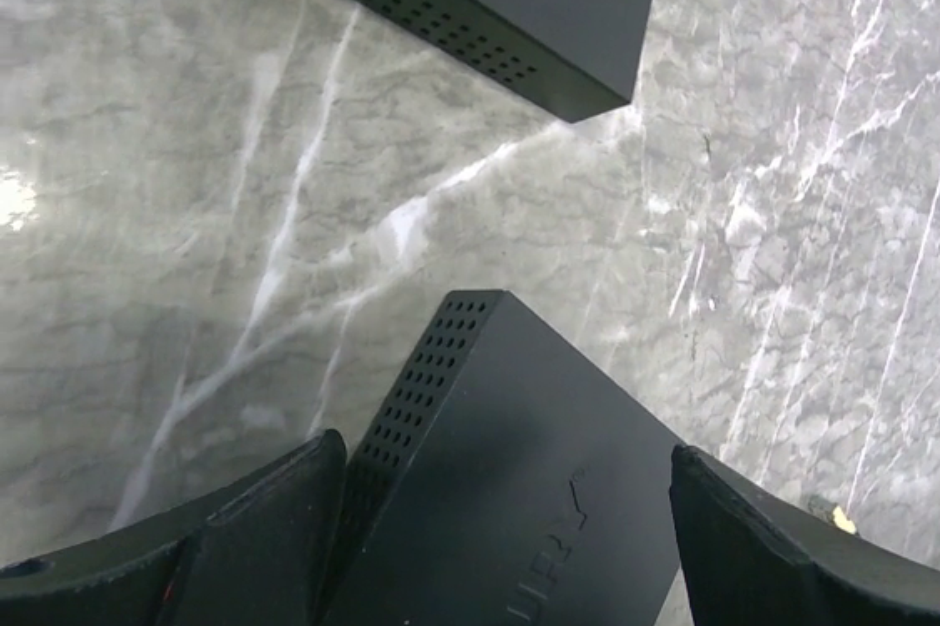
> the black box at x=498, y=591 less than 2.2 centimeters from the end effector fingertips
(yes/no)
No.
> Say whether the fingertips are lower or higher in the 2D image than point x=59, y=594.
Higher.
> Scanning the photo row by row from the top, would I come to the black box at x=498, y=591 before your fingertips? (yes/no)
No.
